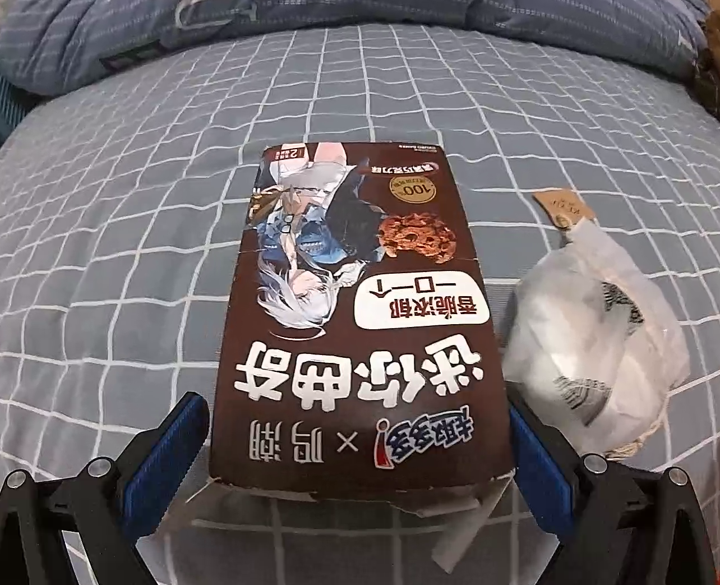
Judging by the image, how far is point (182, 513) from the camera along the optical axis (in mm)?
111

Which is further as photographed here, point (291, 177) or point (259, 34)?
point (259, 34)

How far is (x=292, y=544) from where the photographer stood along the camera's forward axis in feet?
0.36

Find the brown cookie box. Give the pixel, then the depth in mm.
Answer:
(358, 326), 107 mm

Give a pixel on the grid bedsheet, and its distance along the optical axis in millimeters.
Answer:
[96,281], 176 millimeters

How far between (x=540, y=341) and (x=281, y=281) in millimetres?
96

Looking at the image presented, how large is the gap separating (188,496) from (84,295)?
0.15 m

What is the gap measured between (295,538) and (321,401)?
70mm

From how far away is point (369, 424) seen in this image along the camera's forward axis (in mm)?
92

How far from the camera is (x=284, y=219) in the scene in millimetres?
131

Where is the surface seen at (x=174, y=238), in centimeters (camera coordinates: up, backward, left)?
(3.4, -19.1, 11.5)

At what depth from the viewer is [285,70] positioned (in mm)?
337

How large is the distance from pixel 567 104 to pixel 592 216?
21.0 cm

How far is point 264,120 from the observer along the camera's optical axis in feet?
0.88

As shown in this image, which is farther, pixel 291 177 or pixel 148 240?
pixel 148 240

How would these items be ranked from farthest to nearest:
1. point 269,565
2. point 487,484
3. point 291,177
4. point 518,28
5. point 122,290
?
point 518,28
point 122,290
point 291,177
point 269,565
point 487,484

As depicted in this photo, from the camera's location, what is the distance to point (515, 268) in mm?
171

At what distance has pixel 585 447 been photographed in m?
0.10

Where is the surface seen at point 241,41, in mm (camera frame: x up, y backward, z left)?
(415, -431, 189)
